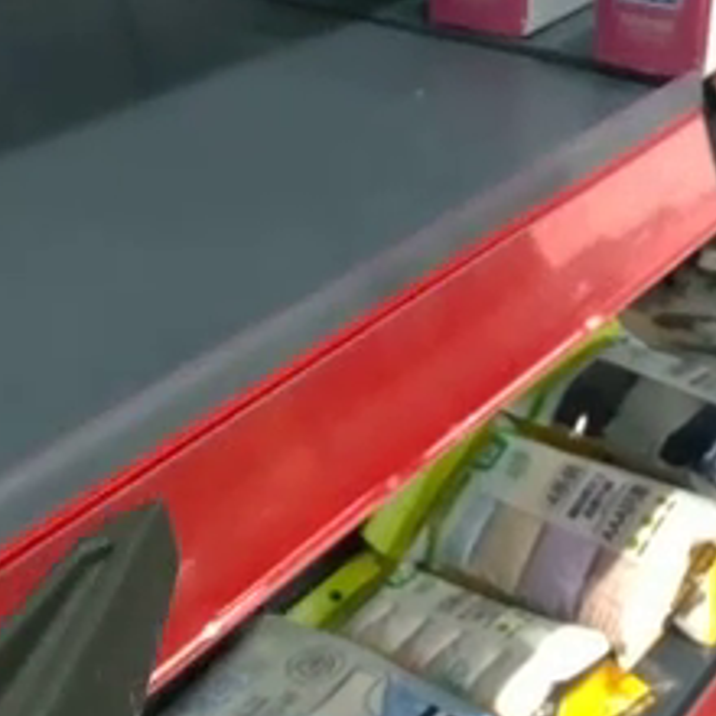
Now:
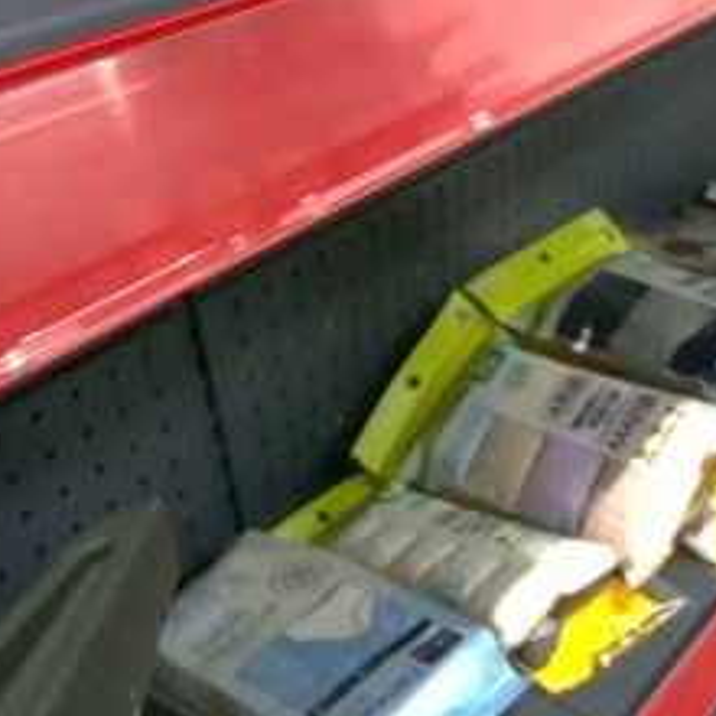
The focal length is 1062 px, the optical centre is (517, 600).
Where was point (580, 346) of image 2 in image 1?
[577, 433]
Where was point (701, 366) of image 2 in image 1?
[690, 457]
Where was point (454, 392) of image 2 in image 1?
[458, 477]
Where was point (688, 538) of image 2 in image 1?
[677, 620]
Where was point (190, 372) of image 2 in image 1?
hidden
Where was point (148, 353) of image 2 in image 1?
hidden
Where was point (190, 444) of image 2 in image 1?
hidden
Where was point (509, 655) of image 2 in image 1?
out of view
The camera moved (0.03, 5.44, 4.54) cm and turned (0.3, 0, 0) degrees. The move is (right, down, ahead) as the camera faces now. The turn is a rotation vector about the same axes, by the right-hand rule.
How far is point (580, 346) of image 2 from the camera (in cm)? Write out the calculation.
Match in image 1: (577, 433)
Lens distortion: small
Corrected for the turn = (577, 433) rotated by (-0.3, 0, 0) degrees = (577, 439)
Shift in y = 439 - 346 = 93 px
Pixels from centre = 439 - 600 = -161 px
Depth = (focal length * move down - pixels from centre * move ahead) / shift = (1062 * 5.44 - (-161) * 4.54) / 93 = (5777.28 - (-730.94)) / 93 = 6508.22 / 93 = 70.0 cm
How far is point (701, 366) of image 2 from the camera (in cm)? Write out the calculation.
Match in image 1: (690, 457)
Lens distortion: small
Corrected for the turn = (690, 457) rotated by (-0.3, 0, 0) degrees = (690, 463)
Shift in y = 463 - 366 = 97 px
Pixels from centre = 463 - 600 = -137 px
Depth = (focal length * move down - pixels from centre * move ahead) / shift = (1062 * 5.44 - (-137) * 4.54) / 97 = (5777.28 - (-621.98)) / 97 = 6399.26 / 97 = 66.0 cm
